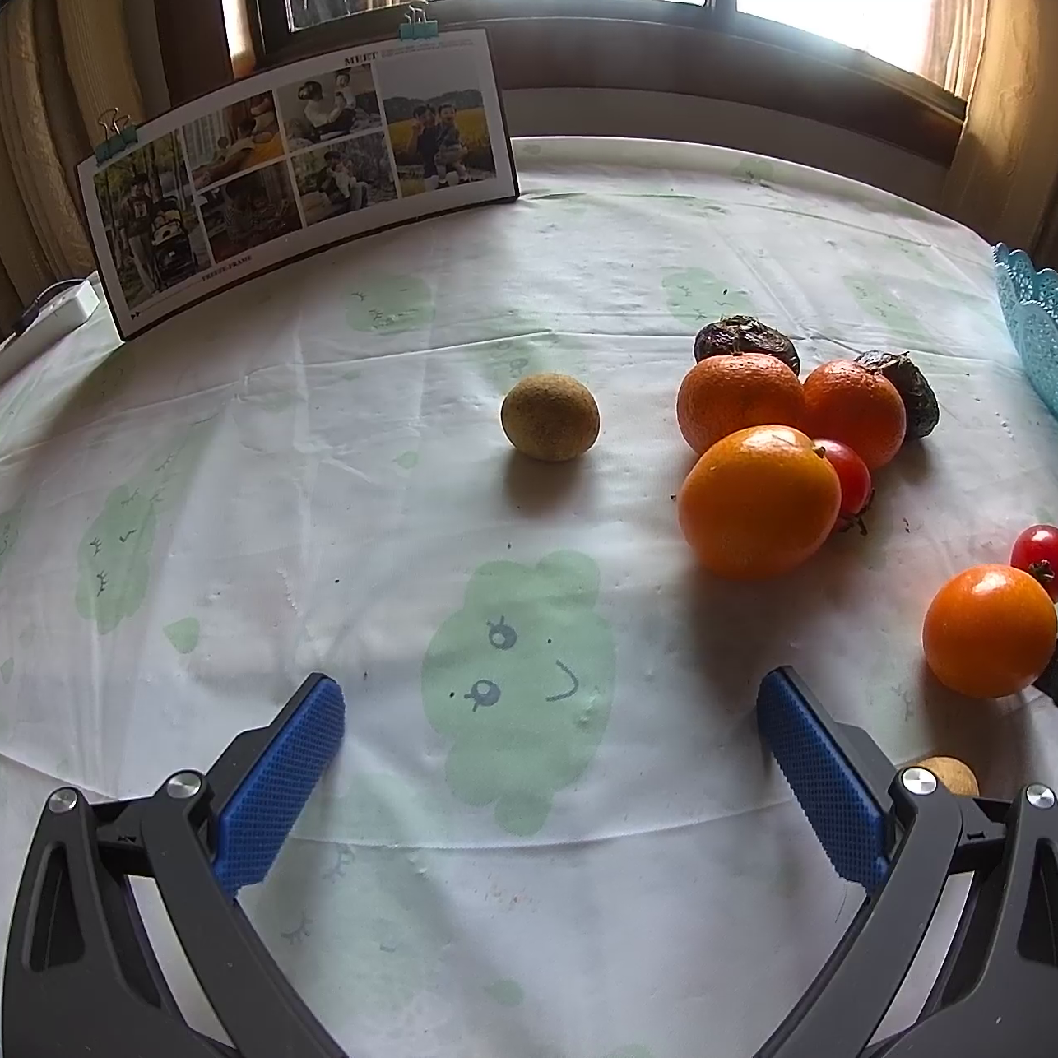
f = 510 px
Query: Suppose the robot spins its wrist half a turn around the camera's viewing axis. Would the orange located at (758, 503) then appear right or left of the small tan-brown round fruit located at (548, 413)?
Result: left
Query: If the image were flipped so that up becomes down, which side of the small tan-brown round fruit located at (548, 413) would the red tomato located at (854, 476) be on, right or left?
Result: right
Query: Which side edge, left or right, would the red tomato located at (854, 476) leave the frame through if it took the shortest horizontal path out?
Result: right
